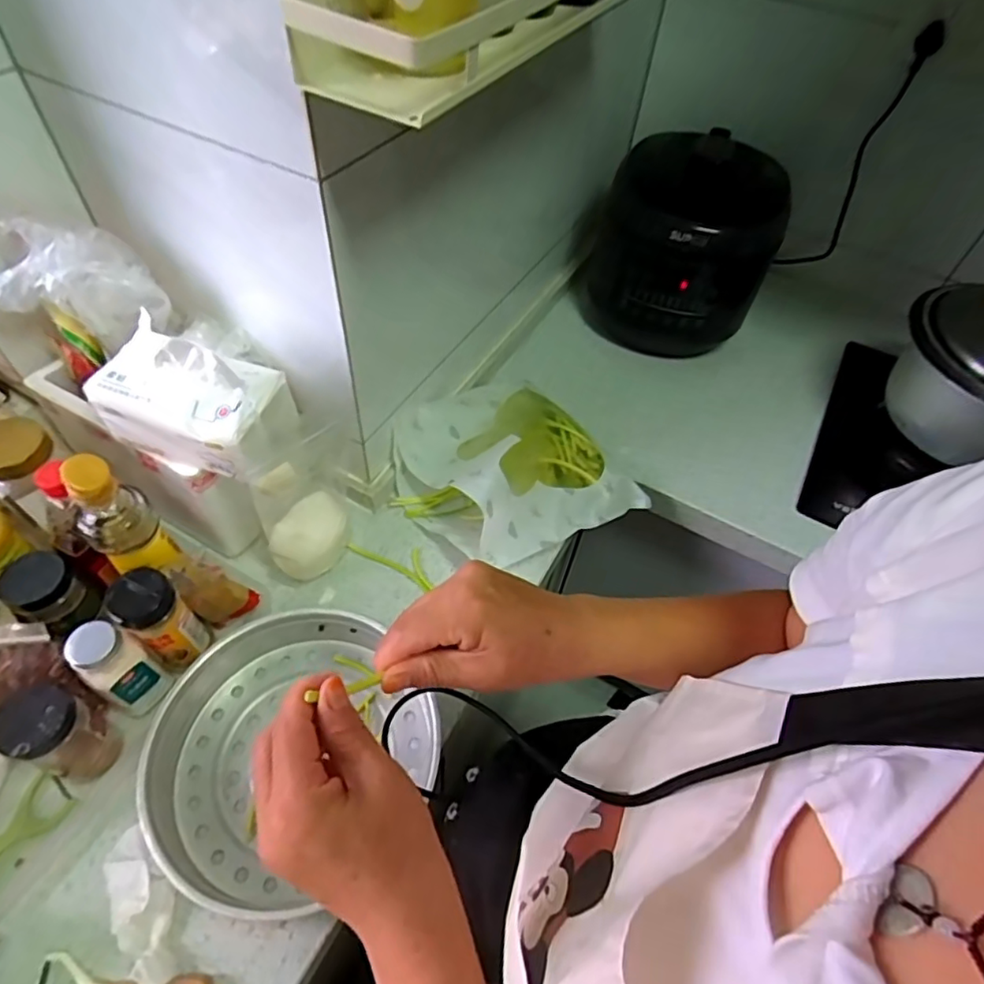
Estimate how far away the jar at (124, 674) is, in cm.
56.8
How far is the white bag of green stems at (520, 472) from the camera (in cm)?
76.2
